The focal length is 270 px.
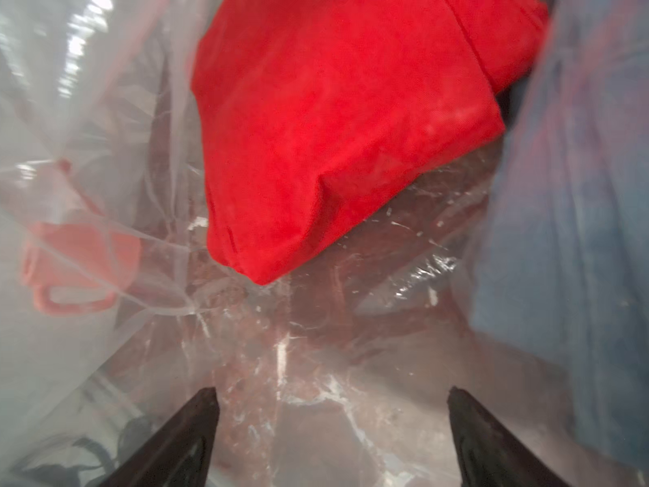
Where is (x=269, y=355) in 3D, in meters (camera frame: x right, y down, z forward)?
(-0.050, 0.095, 0.249)

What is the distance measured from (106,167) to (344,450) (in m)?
0.60

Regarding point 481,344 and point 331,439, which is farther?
point 331,439

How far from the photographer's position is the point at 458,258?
167 mm

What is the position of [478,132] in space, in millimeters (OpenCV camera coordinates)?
(73, -49, 129)

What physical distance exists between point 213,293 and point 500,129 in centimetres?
30.0

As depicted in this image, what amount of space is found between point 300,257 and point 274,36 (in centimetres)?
16.5

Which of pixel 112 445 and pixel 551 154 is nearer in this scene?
pixel 551 154

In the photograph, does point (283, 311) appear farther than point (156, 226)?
No

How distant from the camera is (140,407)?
373mm

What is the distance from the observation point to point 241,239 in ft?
0.71

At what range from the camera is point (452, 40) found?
0.12 metres

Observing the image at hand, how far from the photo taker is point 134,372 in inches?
15.73

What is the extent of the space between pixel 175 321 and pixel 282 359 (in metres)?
0.19

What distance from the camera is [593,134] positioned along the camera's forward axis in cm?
10.3

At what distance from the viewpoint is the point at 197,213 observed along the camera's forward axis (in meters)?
0.36

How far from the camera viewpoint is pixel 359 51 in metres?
0.16

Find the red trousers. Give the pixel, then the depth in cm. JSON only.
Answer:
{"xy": [328, 126], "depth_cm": 16.8}
